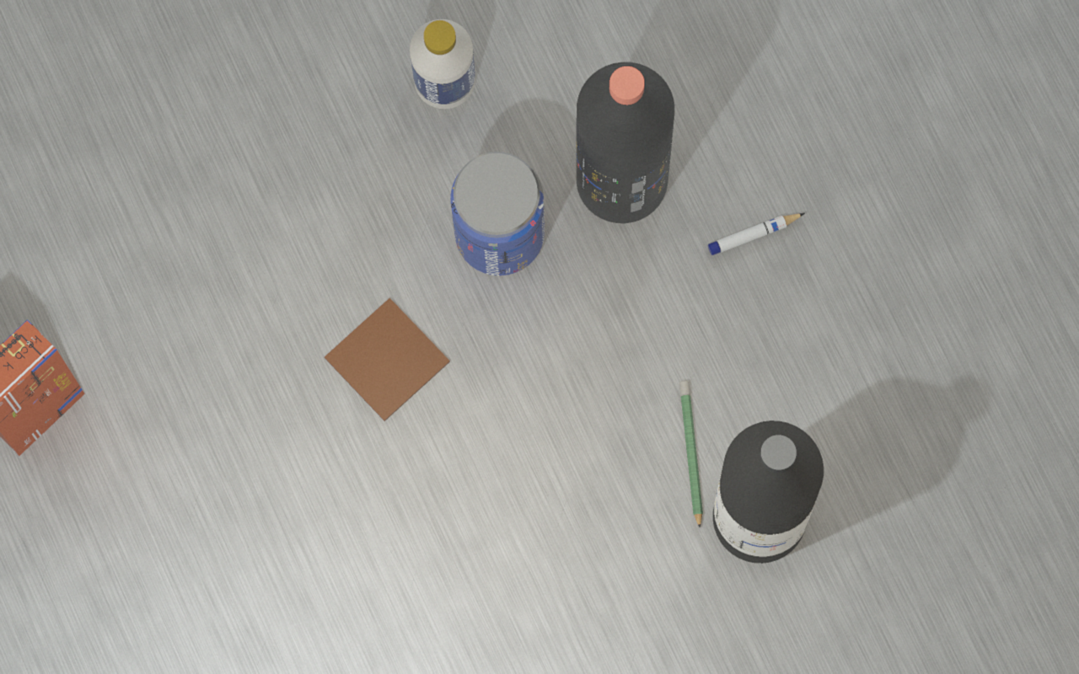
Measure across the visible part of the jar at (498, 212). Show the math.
Actual span ≈ 8.3 cm
Edge pixels: (452, 215), (543, 211)
Span in pixels = √((543 - 452)² + (215 - 211)²) = 91 px
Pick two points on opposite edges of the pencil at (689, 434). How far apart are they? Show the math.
Actual span ≈ 14.0 cm
Edge pixels: (684, 380), (699, 527)
Span in pixels = √((699 - 684)² + (527 - 380)²) = 148 px
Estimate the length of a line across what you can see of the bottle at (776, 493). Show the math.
Actual span ≈ 8.5 cm
Edge pixels: (719, 481), (814, 502)
Span in pixels = √((814 - 719)² + (502 - 481)²) = 97 px
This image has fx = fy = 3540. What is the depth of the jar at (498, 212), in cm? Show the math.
Distance = focal length × actual span / span in pixels = 3540 × 8.3 / 91 = 322.9 cm
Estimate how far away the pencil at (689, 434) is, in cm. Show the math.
Distance = focal length × actual span / span in pixels = 3540 × 14.0 / 148 = 334.9 cm
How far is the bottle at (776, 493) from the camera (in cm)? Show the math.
Distance = focal length × actual span / span in pixels = 3540 × 8.5 / 97 = 310.2 cm
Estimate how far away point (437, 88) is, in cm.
333.5
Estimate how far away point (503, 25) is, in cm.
341.9
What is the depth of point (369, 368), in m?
3.338
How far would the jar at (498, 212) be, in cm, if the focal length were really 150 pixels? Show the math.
Distance = focal length × actual span / span in pixels = 150 × 8.3 / 91 = 13.7 cm
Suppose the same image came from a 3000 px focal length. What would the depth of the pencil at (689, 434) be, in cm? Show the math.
Distance = focal length × actual span / span in pixels = 3000 × 14.0 / 148 = 283.8 cm
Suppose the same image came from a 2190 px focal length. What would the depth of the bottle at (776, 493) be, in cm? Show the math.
Distance = focal length × actual span / span in pixels = 2190 × 8.5 / 97 = 191.9 cm
